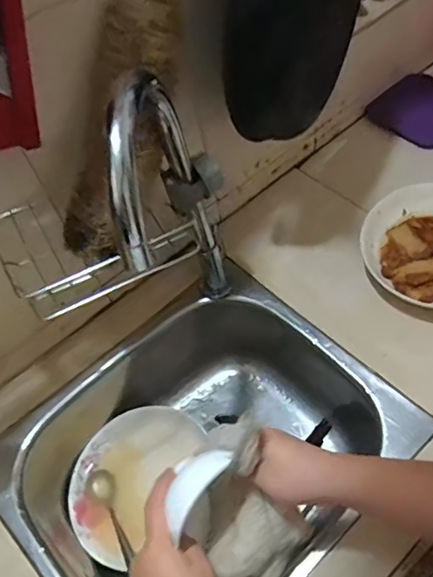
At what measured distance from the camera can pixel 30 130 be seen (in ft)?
1.589

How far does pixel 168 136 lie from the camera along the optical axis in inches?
20.15

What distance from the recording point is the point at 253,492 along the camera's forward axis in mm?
453

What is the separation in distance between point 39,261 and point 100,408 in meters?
0.323

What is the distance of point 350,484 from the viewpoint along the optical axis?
0.395m

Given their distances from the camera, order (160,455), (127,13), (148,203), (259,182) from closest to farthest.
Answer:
1. (127,13)
2. (148,203)
3. (160,455)
4. (259,182)

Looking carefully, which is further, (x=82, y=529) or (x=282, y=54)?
(x=82, y=529)

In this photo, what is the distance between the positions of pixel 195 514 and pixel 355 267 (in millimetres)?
400

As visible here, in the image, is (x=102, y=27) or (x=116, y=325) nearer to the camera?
(x=102, y=27)

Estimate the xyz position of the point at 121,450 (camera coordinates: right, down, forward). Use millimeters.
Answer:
(-131, 228, 708)

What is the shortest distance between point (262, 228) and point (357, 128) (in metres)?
0.257

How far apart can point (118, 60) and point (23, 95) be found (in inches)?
3.85

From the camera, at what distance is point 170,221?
589 mm

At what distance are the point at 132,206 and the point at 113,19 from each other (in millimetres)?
214

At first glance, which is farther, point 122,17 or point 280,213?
point 280,213

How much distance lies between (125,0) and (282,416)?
527mm

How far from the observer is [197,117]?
665 millimetres

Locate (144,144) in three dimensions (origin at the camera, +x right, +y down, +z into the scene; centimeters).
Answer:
(-6.4, -13.0, 50.6)

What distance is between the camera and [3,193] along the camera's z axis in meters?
0.543

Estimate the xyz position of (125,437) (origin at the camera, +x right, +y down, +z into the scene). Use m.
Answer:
(-0.125, 0.212, 0.714)

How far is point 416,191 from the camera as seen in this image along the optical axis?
737mm

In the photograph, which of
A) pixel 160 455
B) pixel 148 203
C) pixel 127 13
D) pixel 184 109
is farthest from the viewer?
pixel 160 455

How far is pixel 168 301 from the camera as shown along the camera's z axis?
70.0 cm
